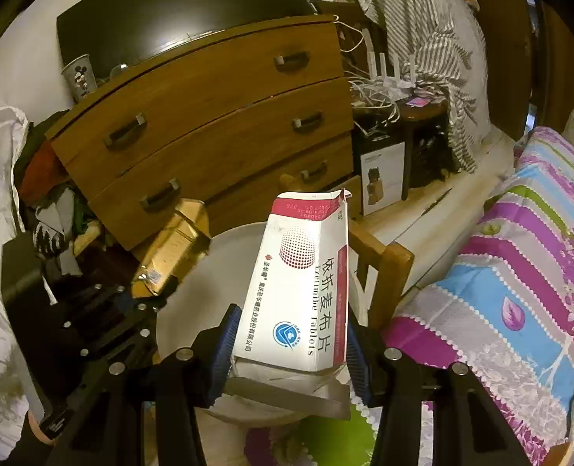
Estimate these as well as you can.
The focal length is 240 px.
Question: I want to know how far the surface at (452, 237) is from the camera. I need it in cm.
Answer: Around 84.1 cm

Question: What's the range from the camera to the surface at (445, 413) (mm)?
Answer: Around 45 mm

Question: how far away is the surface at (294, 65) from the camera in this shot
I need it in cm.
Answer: Around 51.1 cm

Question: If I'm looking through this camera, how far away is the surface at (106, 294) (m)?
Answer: Around 0.161 m

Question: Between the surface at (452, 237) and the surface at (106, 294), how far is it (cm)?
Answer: Around 109.8 cm

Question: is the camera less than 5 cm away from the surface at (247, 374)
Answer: No

